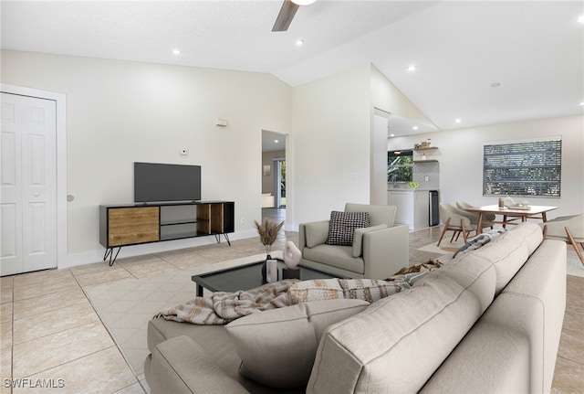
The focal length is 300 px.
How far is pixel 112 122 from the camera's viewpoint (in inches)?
161

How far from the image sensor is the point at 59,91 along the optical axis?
3672mm

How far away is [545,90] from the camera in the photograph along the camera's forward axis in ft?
17.2

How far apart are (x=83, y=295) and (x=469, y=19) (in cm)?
541

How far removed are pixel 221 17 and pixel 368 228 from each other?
2.80m

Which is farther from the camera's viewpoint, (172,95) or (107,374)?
(172,95)

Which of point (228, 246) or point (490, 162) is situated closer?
point (228, 246)

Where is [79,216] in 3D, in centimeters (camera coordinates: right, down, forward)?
(-273, 25, 386)

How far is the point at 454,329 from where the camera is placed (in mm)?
712

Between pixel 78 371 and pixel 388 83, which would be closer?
pixel 78 371

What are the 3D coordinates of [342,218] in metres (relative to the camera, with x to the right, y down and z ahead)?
(0.56, 0.23, 3.30)

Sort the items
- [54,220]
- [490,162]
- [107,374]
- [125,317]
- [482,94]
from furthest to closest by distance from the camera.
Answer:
1. [490,162]
2. [482,94]
3. [54,220]
4. [125,317]
5. [107,374]

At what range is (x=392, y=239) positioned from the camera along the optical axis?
302cm

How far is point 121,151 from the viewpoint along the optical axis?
13.7 feet

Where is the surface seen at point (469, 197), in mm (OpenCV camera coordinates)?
(4419, 23, 7473)

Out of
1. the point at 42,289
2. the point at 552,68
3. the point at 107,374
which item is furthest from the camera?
the point at 552,68

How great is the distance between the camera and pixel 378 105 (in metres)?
5.31

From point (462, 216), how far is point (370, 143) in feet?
6.37

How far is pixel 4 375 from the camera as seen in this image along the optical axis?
5.49ft

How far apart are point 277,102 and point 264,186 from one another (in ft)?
23.2

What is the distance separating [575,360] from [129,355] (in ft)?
8.87

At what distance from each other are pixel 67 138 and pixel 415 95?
5.93 meters

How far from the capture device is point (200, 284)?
2.11 meters
